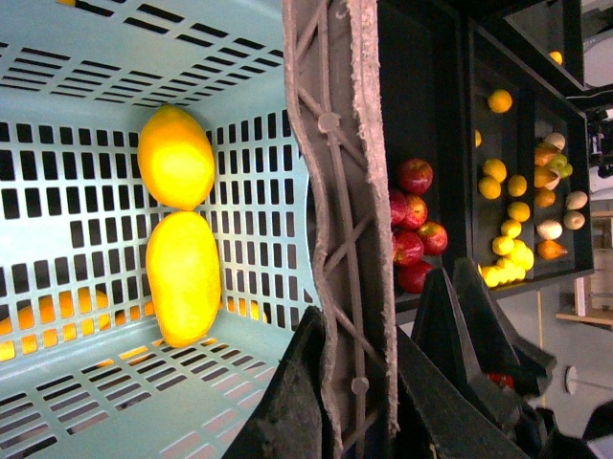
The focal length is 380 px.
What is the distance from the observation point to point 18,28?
0.572 feet

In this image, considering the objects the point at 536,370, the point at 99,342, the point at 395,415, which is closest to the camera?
the point at 395,415

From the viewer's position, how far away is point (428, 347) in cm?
20.8

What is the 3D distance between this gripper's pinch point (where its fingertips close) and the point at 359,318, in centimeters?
3.2

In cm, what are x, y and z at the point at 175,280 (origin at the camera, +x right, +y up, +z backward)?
(-10.3, -3.7, -30.3)

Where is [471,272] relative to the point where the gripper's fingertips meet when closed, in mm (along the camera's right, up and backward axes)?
(93, -5, -136)

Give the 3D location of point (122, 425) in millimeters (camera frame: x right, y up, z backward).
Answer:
(-113, -117, -232)

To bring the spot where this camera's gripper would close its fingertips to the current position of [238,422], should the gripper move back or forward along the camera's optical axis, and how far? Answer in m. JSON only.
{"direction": "forward", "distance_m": 0.133}

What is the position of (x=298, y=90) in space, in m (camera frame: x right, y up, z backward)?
(-0.001, 0.027, -0.072)

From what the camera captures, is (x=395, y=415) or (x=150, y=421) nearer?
(x=395, y=415)

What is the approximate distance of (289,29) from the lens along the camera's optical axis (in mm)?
71

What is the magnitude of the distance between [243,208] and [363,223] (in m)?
0.257

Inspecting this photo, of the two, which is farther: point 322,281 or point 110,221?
point 110,221

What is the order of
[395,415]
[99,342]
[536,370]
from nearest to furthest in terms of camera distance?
[395,415], [536,370], [99,342]

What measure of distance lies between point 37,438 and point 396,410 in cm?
24.4

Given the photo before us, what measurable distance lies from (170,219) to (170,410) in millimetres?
144

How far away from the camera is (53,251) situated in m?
0.283

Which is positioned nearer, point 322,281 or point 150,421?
point 322,281

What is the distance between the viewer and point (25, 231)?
26.9 centimetres

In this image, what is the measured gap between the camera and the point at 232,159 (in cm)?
32.0

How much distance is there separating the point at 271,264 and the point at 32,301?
0.177 m

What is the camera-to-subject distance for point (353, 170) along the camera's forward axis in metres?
0.072

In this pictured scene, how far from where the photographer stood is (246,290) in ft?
1.080

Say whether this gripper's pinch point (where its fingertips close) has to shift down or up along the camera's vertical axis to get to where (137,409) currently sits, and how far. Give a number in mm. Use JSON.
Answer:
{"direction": "down", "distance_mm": 96}

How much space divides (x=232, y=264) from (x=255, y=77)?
0.511ft

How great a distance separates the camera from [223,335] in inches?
13.19

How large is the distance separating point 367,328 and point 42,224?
11.40 inches
